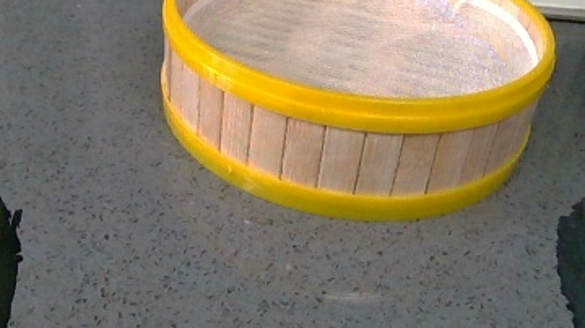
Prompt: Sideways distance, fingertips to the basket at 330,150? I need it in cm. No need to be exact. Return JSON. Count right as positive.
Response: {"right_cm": 4}

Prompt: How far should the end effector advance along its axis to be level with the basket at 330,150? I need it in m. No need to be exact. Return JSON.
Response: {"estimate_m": 0.17}

